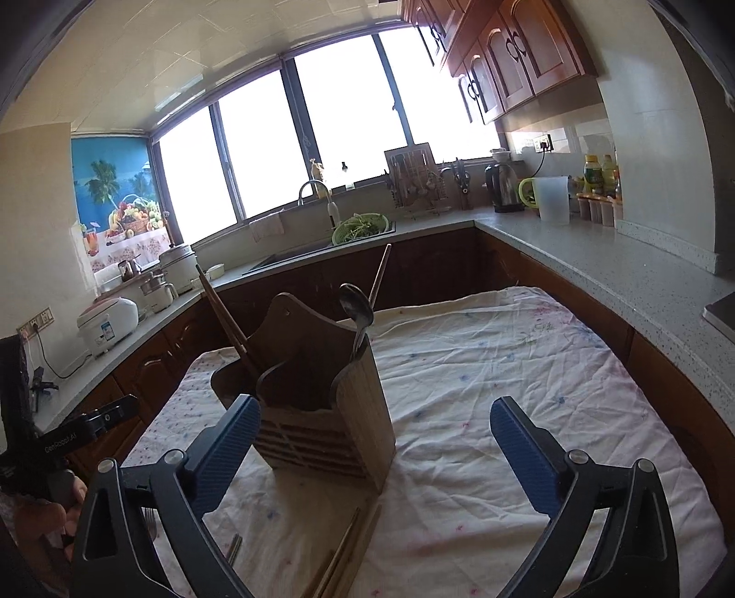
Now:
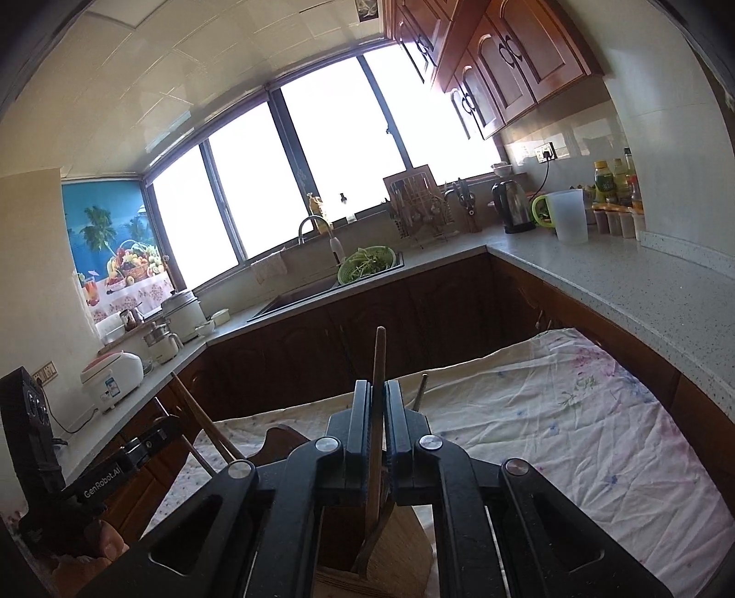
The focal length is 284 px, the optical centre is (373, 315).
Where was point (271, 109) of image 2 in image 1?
[283, 77]
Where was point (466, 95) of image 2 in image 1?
[473, 82]
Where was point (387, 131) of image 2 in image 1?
[393, 108]
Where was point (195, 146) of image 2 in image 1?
[205, 107]
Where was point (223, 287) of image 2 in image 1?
[220, 243]
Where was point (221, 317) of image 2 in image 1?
[216, 272]
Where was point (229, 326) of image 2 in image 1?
[223, 279]
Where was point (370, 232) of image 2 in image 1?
[367, 200]
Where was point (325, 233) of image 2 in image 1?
[323, 198]
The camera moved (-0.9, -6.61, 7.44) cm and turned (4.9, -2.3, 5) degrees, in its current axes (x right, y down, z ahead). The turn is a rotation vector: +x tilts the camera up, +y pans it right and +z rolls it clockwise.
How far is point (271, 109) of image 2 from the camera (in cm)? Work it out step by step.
Match in image 1: (283, 77)
Lens distortion: too large to triangulate
Depth ≈ 151.9 cm
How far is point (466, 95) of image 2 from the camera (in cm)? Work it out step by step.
Match in image 1: (473, 82)
Lens distortion: too large to triangulate
Depth ≈ 106.6 cm
